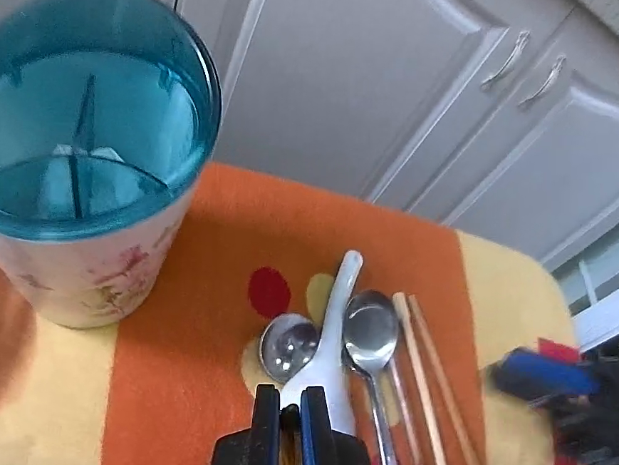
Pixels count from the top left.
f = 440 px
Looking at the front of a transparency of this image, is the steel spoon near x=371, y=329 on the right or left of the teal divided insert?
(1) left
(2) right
(2)
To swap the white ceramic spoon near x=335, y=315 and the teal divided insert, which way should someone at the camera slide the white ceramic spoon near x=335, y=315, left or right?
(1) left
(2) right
(1)
